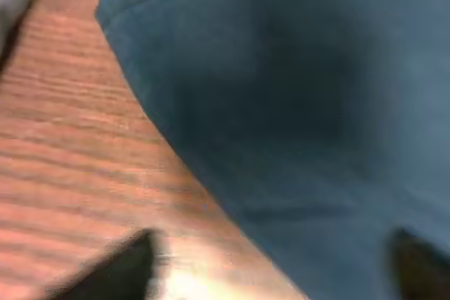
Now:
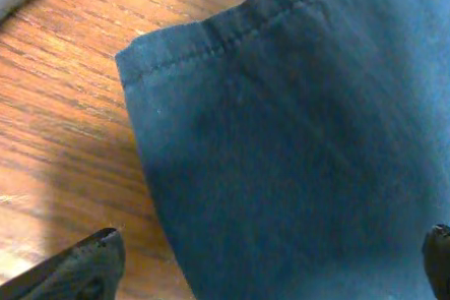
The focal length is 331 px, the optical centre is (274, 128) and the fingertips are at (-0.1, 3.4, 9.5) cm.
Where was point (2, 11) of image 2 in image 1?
[21, 3]
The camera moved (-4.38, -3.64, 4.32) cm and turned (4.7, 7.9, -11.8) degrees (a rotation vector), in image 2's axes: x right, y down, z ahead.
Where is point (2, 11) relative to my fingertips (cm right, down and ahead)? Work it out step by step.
Match in image 1: (21, 3)
Lens distortion: small
Corrected for the turn = (21, 3) rotated by (-4.7, -7.9, 11.8) degrees = (-16, -37)
Disparity in y = -37 - 11 = -48 px
Pixels from centre = -37 - 128 = -165 px
Depth = (focal length · move down - pixels from centre · move ahead) / disparity = (331 · (-3.64) - (-165) · 4.32) / (-48) = (-1204.84 - (-712.8)) / (-48) = -492.04 / (-48) = 10.3 cm
Right of the camera = (x - centre x) · depth / focal length = (2 - 274) · 10.3 / 331 = -8.5 cm
Down from the camera = (y - centre y) · depth / focal length = (11 - 128) · 10.3 / 331 = -3.6 cm
From the fingertips = (right, down, depth) - fingertips = (-8.5, -3.6, 10.3) - (-0.1, 3.4, 9.5) = (-8.4, -7.0, 0.8) cm
If I closed now, would that point be between the fingertips? no
